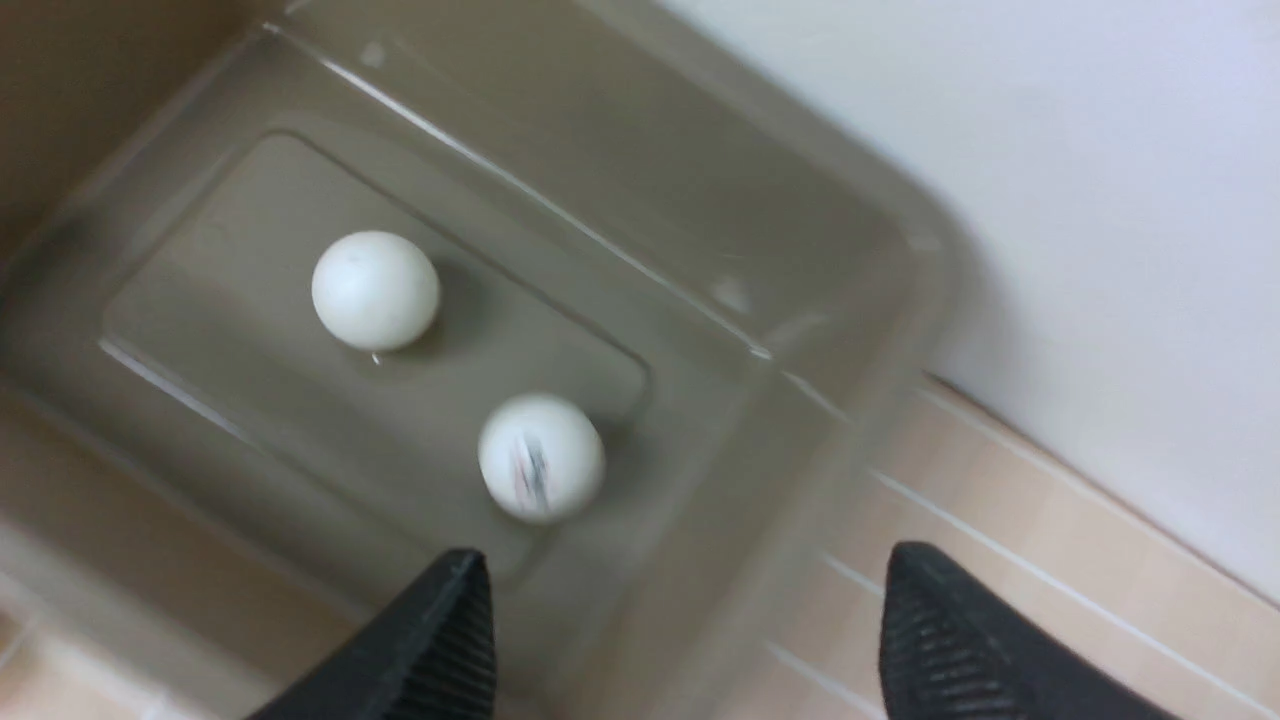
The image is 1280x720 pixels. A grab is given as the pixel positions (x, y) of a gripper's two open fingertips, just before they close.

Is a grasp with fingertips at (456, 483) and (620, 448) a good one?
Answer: Yes

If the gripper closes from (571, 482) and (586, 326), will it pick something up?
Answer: No

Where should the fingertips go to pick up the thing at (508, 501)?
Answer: [[451, 437], [626, 493]]

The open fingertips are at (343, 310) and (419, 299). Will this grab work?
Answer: No

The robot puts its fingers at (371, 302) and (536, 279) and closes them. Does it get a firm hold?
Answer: No

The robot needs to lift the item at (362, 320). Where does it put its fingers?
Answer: [[292, 334], [470, 282]]

